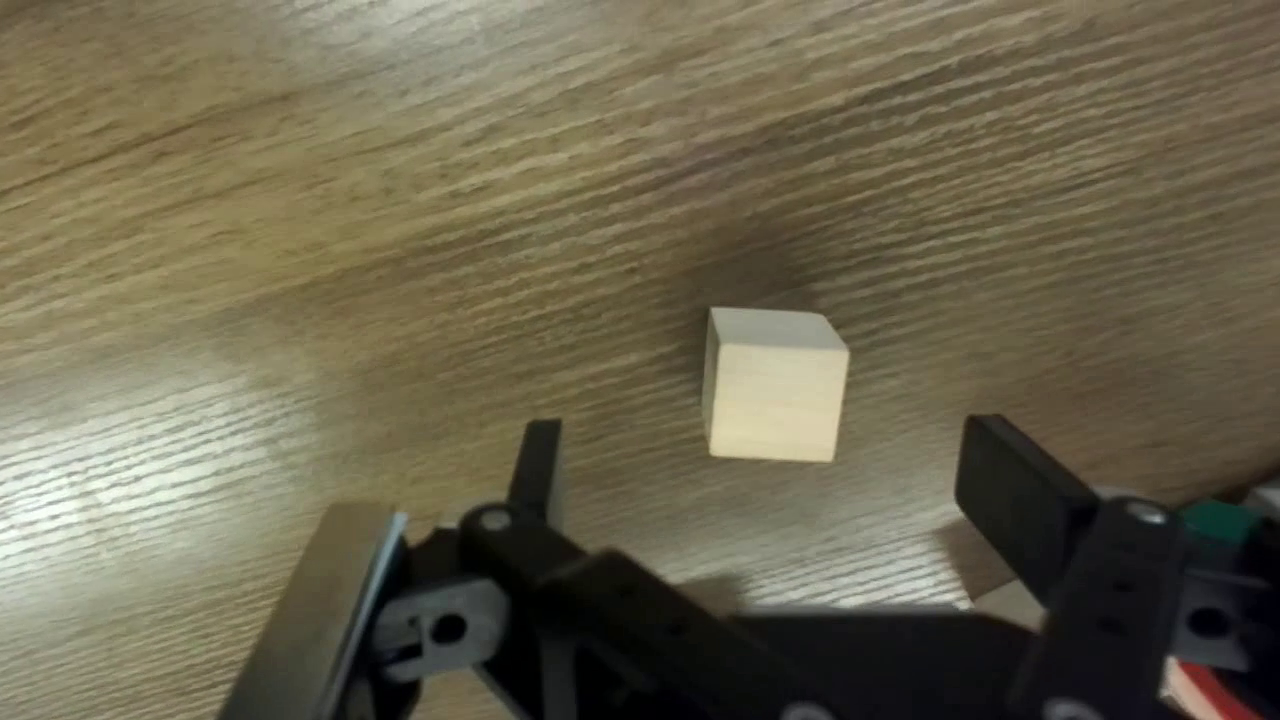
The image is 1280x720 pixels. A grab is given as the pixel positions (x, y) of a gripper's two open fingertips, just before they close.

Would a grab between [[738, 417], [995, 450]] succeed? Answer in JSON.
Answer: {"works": false, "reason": "finger_hits_object"}

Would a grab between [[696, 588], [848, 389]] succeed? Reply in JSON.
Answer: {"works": false, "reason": "slips"}

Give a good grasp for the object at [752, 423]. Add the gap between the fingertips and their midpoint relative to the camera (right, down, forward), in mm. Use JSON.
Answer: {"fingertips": [[664, 360], [860, 366]], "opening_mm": 52, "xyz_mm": [32, 0, 194]}

